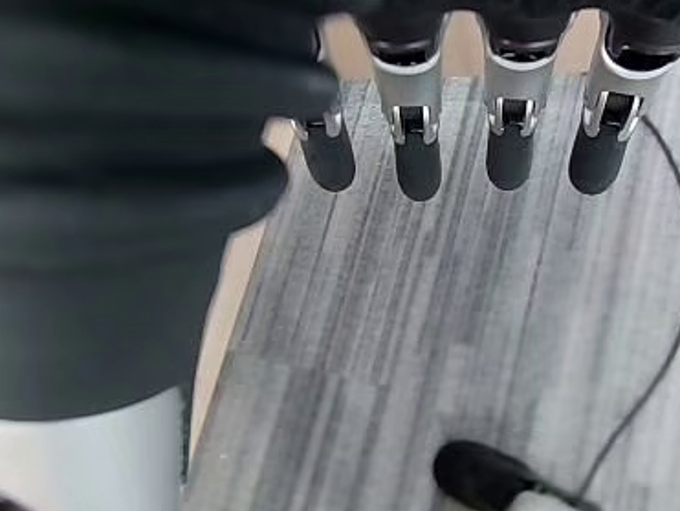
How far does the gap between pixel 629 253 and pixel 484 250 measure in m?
0.158

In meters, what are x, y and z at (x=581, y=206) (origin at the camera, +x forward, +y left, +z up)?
(0.642, -0.277, 0.057)

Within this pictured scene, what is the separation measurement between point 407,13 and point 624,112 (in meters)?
0.080

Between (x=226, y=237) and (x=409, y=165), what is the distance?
12.7 cm

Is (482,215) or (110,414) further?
(482,215)

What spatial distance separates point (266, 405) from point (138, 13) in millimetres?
651

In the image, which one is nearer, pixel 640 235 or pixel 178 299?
pixel 178 299

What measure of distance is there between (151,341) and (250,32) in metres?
0.034

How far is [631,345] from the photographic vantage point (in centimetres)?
57.7

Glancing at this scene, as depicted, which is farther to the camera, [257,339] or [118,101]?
[257,339]

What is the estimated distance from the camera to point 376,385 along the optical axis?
638 millimetres

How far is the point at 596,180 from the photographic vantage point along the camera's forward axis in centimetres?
17.4

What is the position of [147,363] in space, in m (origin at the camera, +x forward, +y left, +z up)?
(0.066, 0.021, -0.012)

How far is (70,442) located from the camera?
0.064 meters

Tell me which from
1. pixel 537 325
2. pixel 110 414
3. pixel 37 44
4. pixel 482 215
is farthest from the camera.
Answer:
pixel 482 215

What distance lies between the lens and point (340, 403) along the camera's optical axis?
642 mm

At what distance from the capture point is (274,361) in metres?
0.681

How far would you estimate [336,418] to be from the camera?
2.092 feet

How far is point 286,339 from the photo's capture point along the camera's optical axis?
0.686 metres

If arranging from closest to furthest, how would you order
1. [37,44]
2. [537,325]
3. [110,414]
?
1. [37,44]
2. [110,414]
3. [537,325]

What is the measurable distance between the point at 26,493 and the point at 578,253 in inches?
25.01

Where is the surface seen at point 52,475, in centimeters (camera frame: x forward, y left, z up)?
(6.6, 3.2, -2.5)

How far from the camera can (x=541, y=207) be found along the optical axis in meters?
0.654
